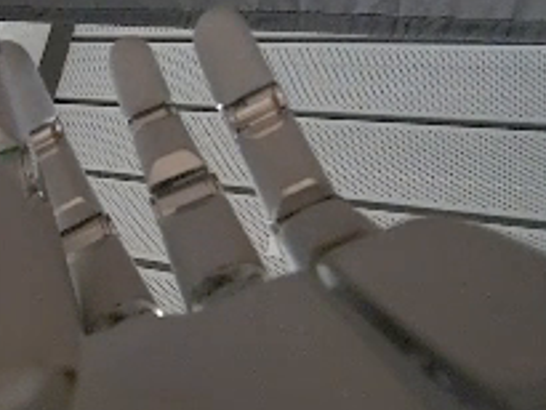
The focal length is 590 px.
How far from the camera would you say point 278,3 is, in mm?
724
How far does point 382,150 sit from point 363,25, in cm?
68.2
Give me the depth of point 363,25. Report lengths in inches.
29.1
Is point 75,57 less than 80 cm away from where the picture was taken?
No
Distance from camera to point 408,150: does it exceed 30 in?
Yes
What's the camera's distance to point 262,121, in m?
0.151
